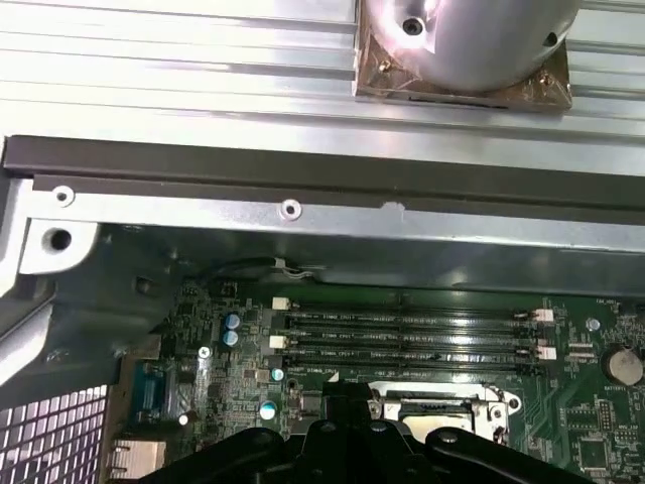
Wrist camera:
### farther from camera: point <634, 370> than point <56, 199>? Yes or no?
Yes.

